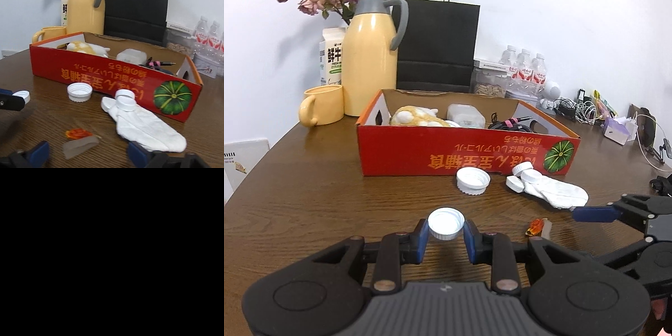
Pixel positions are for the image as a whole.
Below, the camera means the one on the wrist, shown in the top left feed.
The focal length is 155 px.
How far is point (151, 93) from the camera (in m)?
0.219
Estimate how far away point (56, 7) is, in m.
0.733
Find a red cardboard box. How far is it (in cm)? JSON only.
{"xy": [110, 73], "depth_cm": 23.6}
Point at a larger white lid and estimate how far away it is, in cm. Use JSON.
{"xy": [79, 92], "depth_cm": 24.6}
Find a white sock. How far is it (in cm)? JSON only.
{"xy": [142, 127], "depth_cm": 19.0}
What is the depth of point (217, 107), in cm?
26.6
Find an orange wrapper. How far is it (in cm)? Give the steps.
Pixel: (77, 133)
Edge pixels: (65, 134), (91, 133)
Span in the image = √((91 − 65)² + (134 − 133)²) = 26 px
True span ≈ 3.0 cm
Depth = focal length × true span ÷ span in the image = 155 × 3.0 ÷ 26 = 17.9 cm
